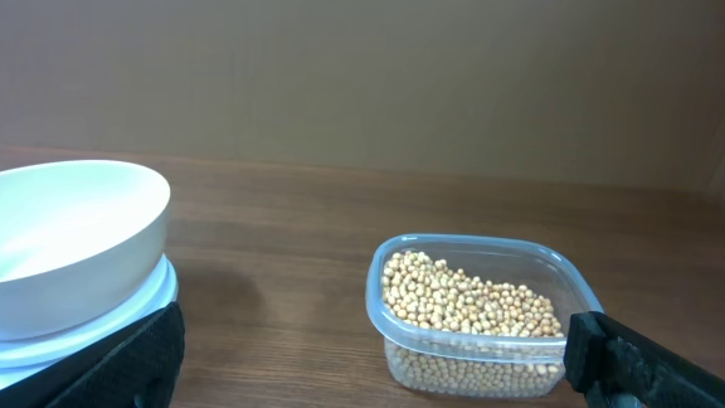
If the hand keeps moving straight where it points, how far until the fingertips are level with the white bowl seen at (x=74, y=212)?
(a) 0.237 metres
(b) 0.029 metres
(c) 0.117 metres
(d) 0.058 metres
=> a
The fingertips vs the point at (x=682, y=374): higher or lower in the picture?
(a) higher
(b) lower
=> a
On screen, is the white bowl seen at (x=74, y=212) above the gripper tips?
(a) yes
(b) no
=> a
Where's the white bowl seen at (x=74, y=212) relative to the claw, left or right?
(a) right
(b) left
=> b
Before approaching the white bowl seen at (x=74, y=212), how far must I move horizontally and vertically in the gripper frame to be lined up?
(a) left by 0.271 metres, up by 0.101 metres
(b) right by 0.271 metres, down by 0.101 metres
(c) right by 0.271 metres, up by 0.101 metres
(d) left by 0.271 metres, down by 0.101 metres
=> d
